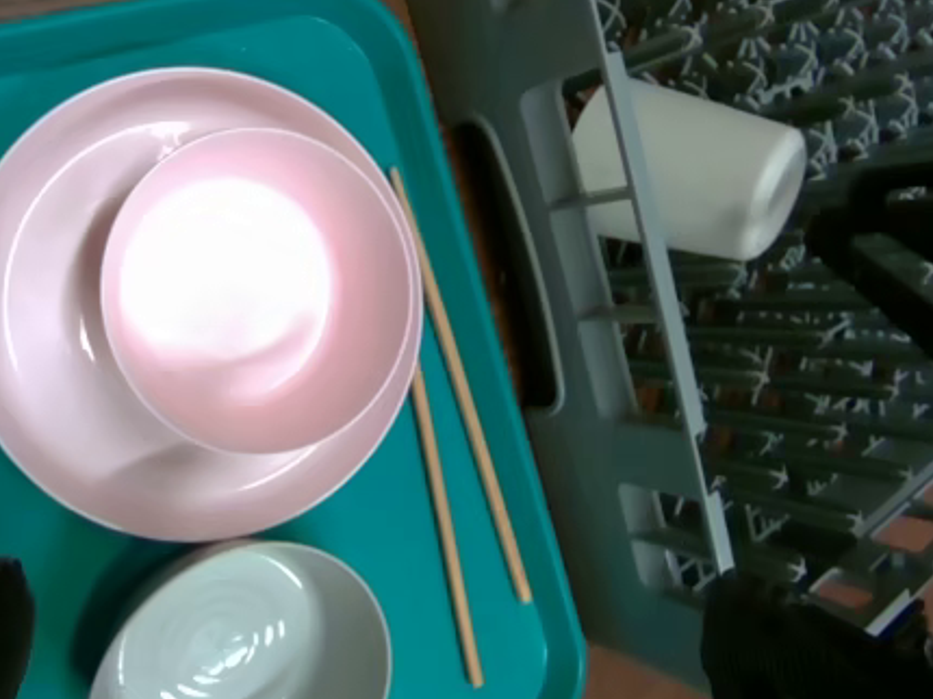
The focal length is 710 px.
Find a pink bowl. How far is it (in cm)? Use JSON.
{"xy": [261, 302], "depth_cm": 30.0}
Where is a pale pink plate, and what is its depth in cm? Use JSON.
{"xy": [159, 487], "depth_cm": 28.1}
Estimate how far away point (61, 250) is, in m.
0.26
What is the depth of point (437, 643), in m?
0.36
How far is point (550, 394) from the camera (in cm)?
36.5
